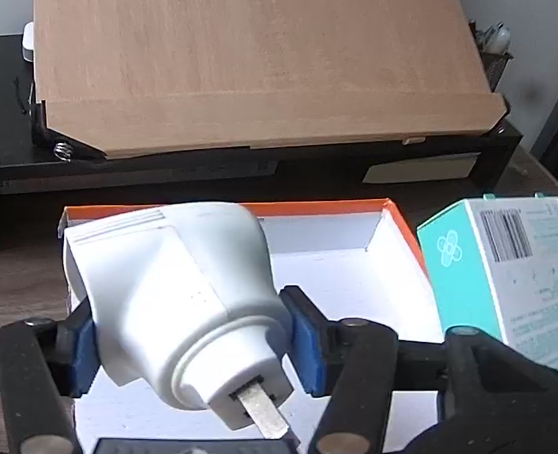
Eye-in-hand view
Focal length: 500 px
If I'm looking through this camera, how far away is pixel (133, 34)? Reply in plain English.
From the lens, pixel (133, 34) is about 30 centimeters away.
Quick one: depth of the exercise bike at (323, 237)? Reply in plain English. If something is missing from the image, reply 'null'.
null
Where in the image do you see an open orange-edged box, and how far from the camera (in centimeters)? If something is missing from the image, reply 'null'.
(335, 263), 37 centimeters
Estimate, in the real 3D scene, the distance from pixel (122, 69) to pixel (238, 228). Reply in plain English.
From pixel (122, 69) to pixel (238, 228) it is 20 centimeters.
